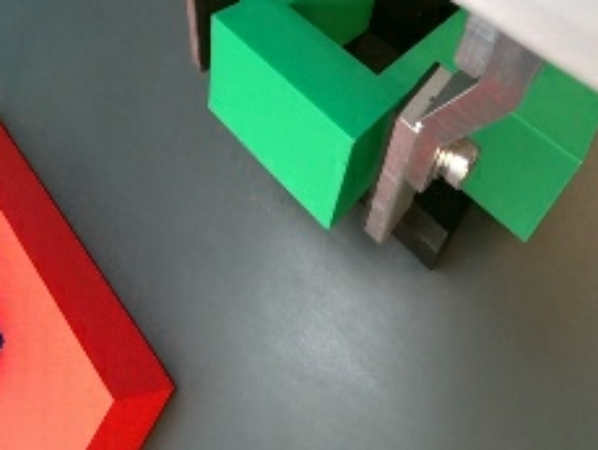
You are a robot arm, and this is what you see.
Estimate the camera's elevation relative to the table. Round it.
20cm
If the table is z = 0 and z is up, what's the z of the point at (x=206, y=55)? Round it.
8cm
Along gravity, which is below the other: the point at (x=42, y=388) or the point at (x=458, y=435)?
the point at (x=458, y=435)
